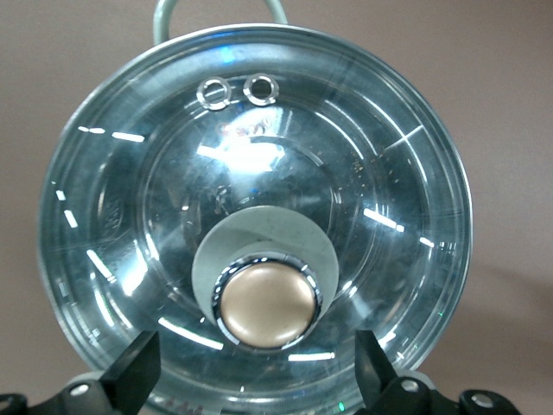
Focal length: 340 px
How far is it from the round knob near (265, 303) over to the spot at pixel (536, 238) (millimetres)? 354
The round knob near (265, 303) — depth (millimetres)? 135
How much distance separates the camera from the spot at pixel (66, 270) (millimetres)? 194
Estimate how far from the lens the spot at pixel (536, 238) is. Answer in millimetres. 353
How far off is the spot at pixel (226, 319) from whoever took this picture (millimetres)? 135
